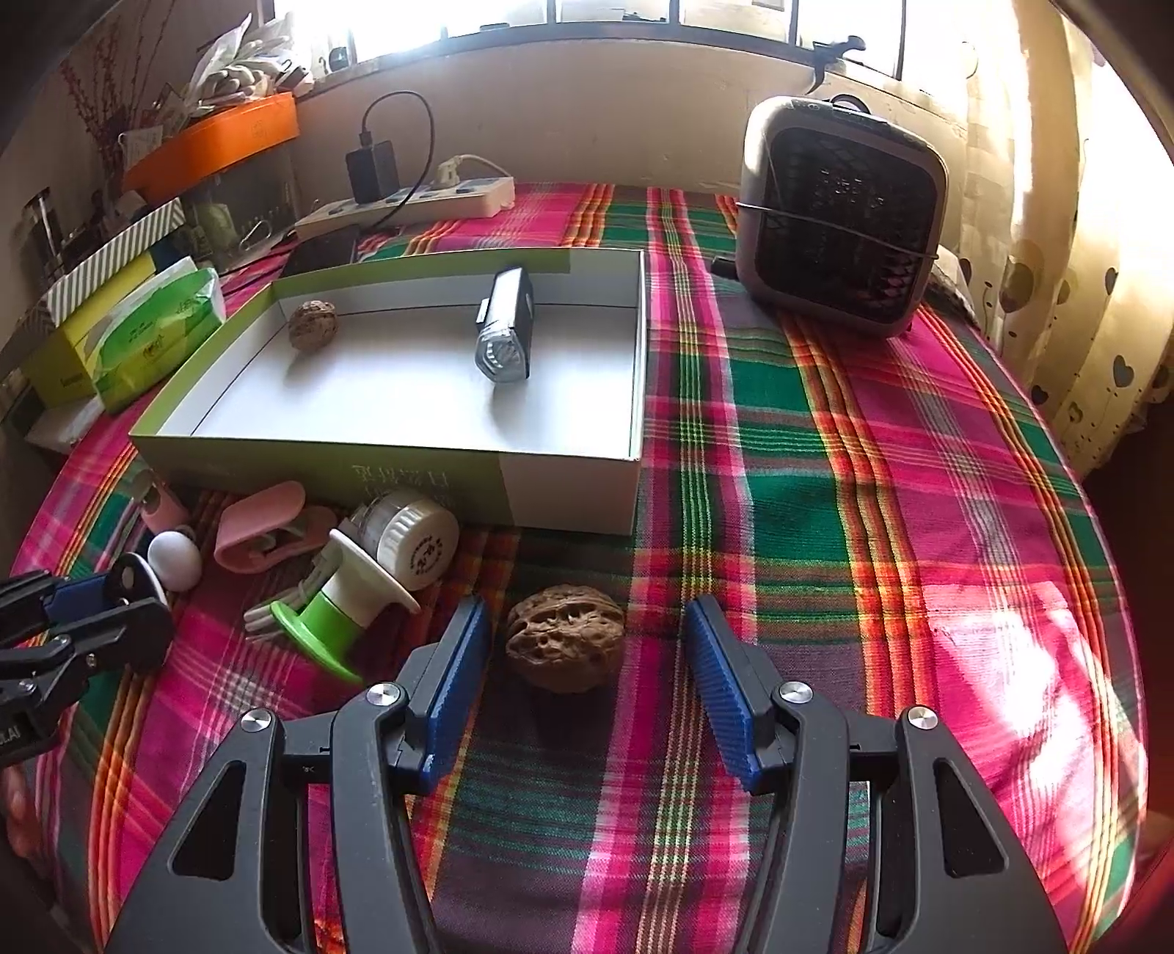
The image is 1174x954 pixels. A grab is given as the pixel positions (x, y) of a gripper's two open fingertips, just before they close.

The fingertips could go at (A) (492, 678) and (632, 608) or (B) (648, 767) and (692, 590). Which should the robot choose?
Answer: A

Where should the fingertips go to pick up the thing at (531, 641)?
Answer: [[473, 660], [660, 633]]

